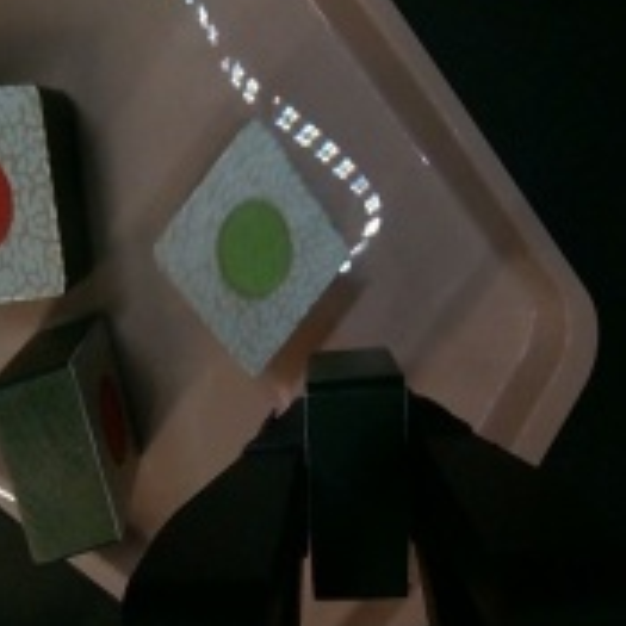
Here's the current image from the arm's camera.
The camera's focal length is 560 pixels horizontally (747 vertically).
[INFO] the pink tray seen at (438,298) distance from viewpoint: 17.8 cm
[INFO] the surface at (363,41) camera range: 15.9 cm
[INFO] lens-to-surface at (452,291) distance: 17.9 cm
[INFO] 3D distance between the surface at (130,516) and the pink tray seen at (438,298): 11.0 cm
